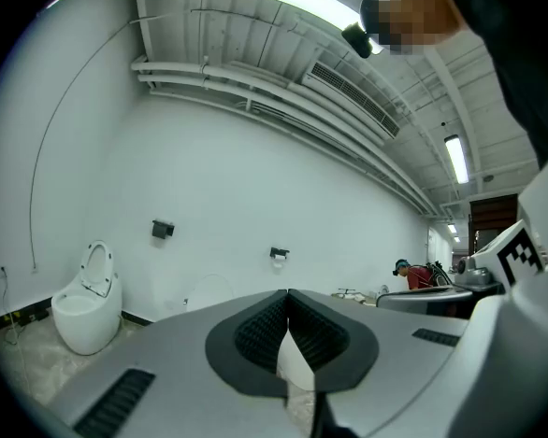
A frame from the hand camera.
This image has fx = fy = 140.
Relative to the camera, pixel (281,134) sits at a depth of 5.2 ft.
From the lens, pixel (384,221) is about 6.5 ft away.
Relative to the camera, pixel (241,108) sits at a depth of 4.5 ft.
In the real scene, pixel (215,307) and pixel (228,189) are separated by 4.5 ft, point to point.
